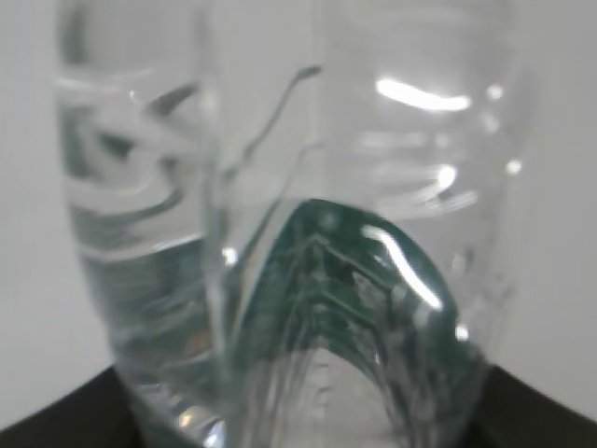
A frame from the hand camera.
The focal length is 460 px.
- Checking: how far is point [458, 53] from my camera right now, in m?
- ~0.345 meters
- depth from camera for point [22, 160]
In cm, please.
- ~28.2 centimeters
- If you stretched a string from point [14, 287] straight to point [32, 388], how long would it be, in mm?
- ~72 millimeters
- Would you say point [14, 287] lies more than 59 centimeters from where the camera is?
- no
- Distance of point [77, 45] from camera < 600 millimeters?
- yes
